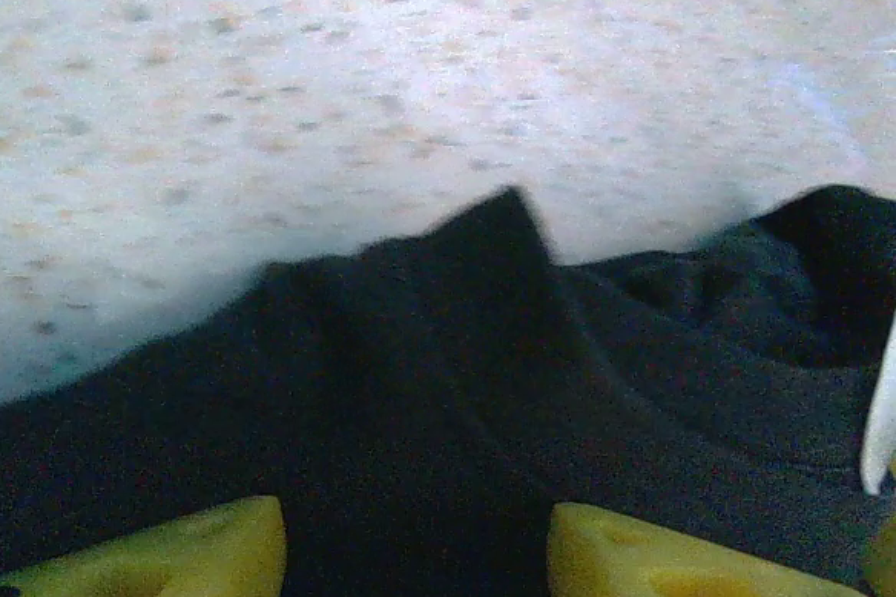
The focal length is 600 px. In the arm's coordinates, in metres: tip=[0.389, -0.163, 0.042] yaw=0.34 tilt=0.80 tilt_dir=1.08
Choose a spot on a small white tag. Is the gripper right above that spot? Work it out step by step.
Small white tag: at (881, 425)
Where the gripper would land: (396, 525)
Error right in the picture ≈ 0.099 m
Error up in the picture ≈ 0.012 m
Picture right, in the arm's axes = (cos(yaw), sin(yaw)) = (cos(0.34), sin(0.34)) = (0.943, 0.333)
Picture up, in the arm's axes = (-sin(yaw), cos(yaw)) = (-0.333, 0.943)
Move = error right · picture right + error up · picture up = 0.099 · (0.943, 0.333) + 0.012 · (-0.333, 0.943) = (0.089, 0.044) m
Goal = tip + move = (0.389, -0.163) + (0.089, 0.044) = (0.478, -0.119) m
Distance to move = √(0.089² + 0.044²) = 0.099 m
Lined up (within 0.02 m)? 0.099 ≥ 0.02, so no
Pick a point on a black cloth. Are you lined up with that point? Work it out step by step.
Black cloth: at (424, 390)
Where the gripper would land: (396, 525)
Error right in the picture ≈ 0.005 m
Error up in the picture ≈ 0.022 m
Picture right, in the arm's axes = (cos(yaw), sin(yaw)) = (cos(0.34), sin(0.34)) = (0.943, 0.333)
Picture up, in the arm's axes = (-sin(yaw), cos(yaw)) = (-0.333, 0.943)
Move = error right · picture right + error up · picture up = 0.005 · (0.943, 0.333) + 0.022 · (-0.333, 0.943) = (-0.003, 0.022) m
Goal = tip + move = (0.389, -0.163) + (-0.003, 0.022) = (0.386, -0.141) m
Distance to move = √((-0.003)² + 0.022²) = 0.022 m
Lined up (within 0.02 m)? 0.022 ≥ 0.02, so no
